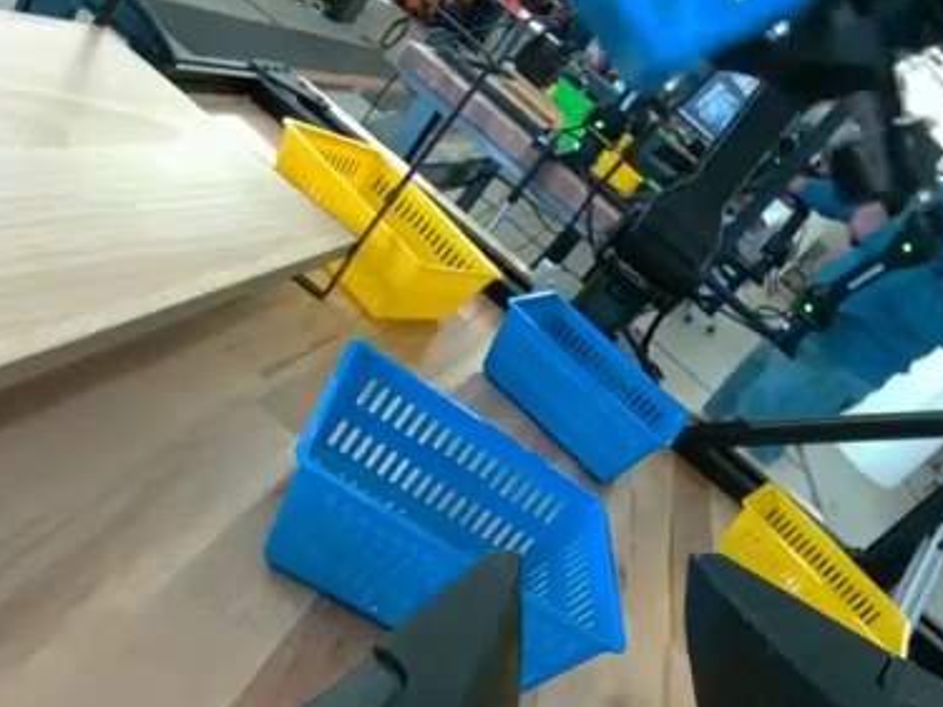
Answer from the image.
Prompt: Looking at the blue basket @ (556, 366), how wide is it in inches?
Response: The real width of the blue basket @ (556, 366) is roughly 5.5 inches.

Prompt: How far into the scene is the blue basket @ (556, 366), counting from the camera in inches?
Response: Relative to the camera, the blue basket @ (556, 366) sits at a depth of 22.6 inches.

